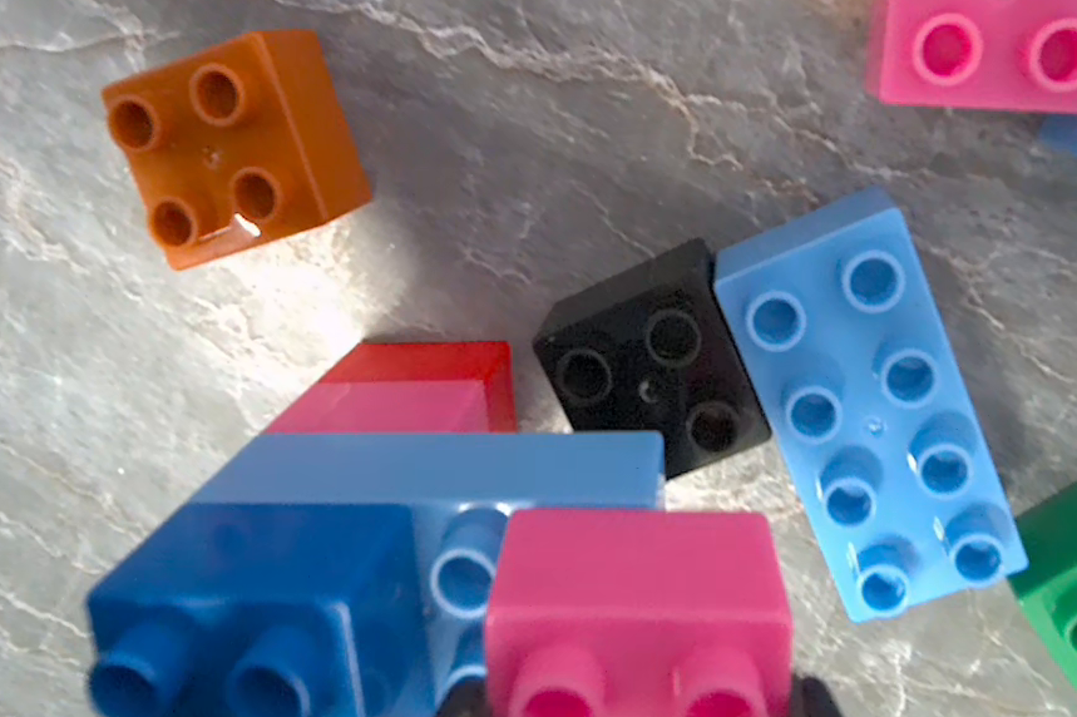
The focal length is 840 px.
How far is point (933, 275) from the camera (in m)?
0.151
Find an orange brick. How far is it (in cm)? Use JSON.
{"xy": [227, 125], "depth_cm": 13.5}
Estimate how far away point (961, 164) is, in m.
0.146
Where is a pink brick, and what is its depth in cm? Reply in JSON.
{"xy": [636, 632], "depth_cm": 8.4}
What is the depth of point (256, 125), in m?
0.140
